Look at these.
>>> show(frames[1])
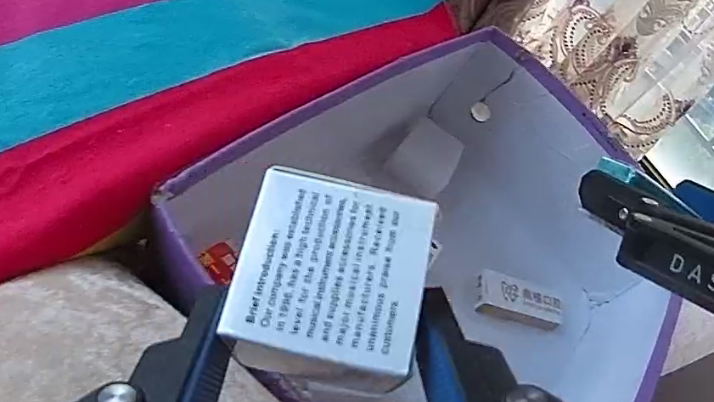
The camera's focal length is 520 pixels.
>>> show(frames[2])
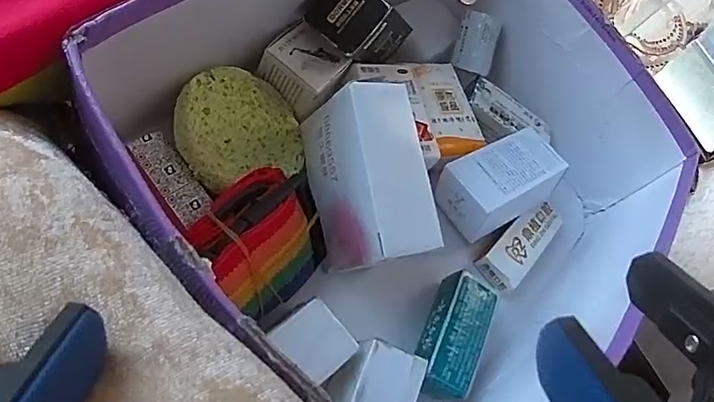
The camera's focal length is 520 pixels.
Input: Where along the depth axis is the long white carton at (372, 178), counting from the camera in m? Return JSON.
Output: {"estimate_m": 0.241}
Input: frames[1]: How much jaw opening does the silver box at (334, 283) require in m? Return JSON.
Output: {"estimate_m": 0.039}
